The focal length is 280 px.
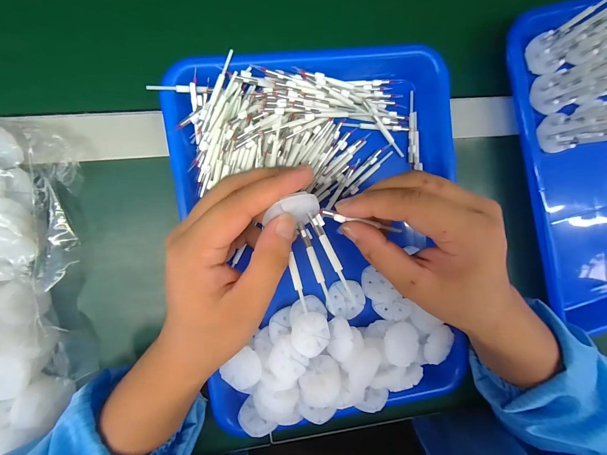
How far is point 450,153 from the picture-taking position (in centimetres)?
26.0

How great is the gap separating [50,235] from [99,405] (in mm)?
143

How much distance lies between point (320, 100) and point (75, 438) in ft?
1.024

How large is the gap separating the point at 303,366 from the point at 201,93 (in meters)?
0.253

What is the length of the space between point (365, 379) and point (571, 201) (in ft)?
0.996

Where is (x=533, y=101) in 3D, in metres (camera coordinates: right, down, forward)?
(0.237, -0.129, 0.289)

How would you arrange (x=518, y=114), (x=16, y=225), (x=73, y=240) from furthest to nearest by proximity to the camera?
(x=518, y=114)
(x=73, y=240)
(x=16, y=225)

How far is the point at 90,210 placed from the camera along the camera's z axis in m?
0.247

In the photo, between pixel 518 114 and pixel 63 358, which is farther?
pixel 518 114

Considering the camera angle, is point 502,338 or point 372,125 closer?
point 502,338

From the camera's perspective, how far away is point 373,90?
0.264 m

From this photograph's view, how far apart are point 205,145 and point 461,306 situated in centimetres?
22.7

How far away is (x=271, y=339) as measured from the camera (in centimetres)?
25.6

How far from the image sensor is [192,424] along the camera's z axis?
0.773 ft

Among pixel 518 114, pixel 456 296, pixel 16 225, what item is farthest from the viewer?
pixel 518 114

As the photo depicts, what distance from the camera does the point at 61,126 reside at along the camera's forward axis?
0.236 meters

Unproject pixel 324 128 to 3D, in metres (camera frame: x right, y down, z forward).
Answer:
(0.020, -0.091, 0.257)

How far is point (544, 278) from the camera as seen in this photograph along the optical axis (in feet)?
1.006

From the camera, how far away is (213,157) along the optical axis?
236mm

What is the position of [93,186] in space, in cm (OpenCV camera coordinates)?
(-18.2, -3.5, 24.3)

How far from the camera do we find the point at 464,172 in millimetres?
301

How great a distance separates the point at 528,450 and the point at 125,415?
346mm

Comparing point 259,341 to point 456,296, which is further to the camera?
point 259,341
